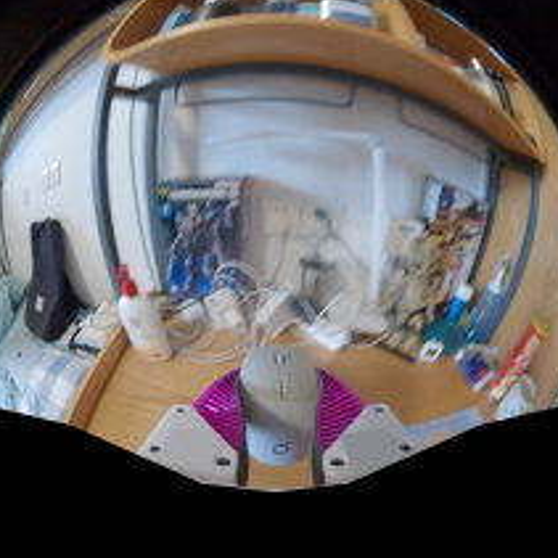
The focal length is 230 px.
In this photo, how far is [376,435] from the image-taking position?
0.073 metres

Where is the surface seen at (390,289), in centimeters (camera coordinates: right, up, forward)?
(26.6, -2.4, 50.9)

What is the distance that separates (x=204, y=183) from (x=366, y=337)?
47.5 cm

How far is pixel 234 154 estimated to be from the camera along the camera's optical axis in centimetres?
45.0

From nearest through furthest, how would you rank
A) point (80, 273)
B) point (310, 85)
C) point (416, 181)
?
point (310, 85) → point (416, 181) → point (80, 273)

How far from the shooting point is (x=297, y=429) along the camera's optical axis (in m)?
0.119

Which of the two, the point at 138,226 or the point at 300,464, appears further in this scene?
the point at 138,226

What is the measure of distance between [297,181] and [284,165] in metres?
0.046

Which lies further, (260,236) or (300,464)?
(260,236)

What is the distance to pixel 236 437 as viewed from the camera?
0.076 m

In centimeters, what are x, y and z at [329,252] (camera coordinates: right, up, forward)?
(12.1, 6.4, 54.6)

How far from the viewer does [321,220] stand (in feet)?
1.666

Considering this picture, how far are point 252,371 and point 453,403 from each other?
18.34 inches

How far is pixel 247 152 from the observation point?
446 millimetres

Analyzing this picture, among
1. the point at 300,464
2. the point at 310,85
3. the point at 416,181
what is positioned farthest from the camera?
the point at 416,181

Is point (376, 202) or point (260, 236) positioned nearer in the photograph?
point (376, 202)

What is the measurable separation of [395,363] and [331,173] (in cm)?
43.2

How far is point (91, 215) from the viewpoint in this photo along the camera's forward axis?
49.8cm

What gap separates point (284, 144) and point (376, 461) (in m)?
0.517

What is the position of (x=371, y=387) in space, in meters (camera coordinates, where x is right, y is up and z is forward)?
(0.175, -0.203, 0.377)

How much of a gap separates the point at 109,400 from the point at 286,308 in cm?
40.4

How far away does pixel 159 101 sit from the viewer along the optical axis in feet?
1.139

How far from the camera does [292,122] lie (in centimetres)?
40.7
